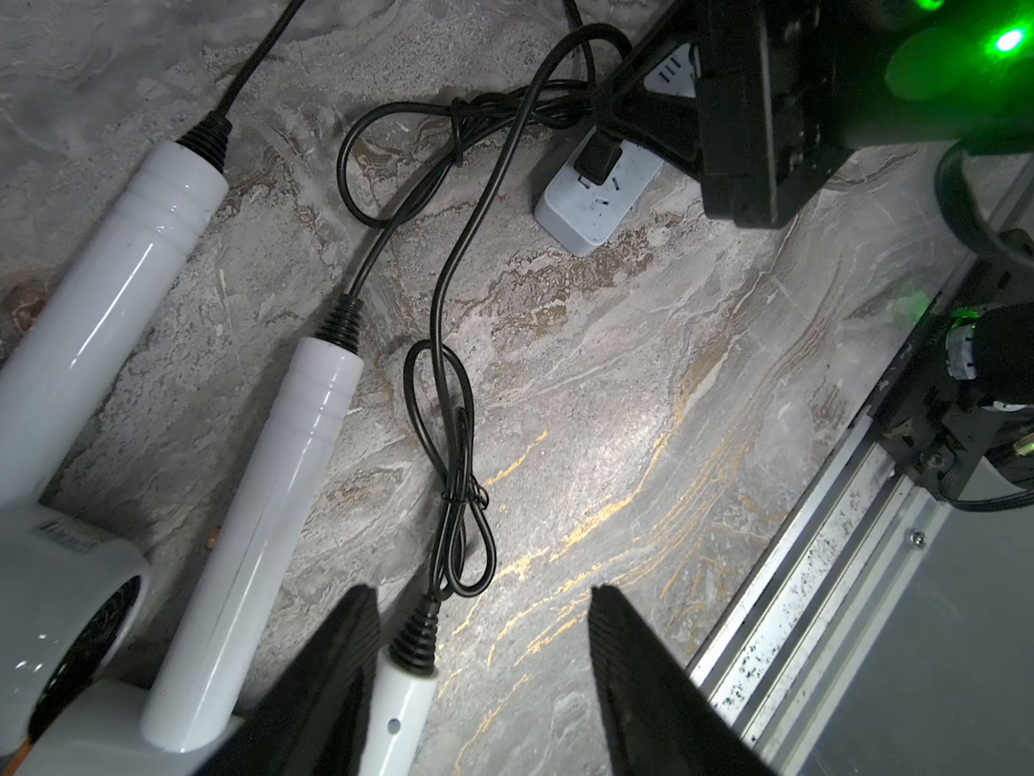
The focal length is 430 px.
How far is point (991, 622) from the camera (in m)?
0.292
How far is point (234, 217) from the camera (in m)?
0.235
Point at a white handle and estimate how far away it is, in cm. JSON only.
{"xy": [214, 645], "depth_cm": 18.3}
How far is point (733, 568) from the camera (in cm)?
26.8
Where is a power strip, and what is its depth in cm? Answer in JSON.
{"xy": [580, 211], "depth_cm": 24.1}
